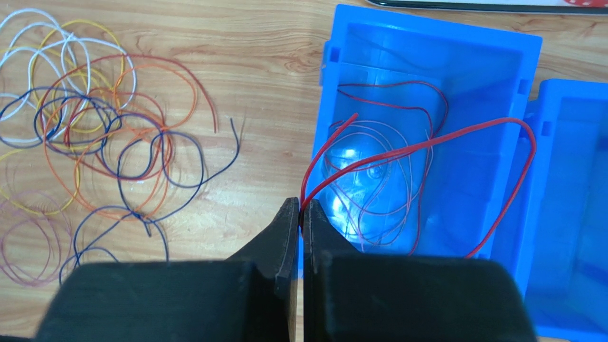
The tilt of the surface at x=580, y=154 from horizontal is 1°.
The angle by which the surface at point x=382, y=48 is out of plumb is 1°.
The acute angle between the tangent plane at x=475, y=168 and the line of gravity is 0°.
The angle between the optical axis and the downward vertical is 6°.
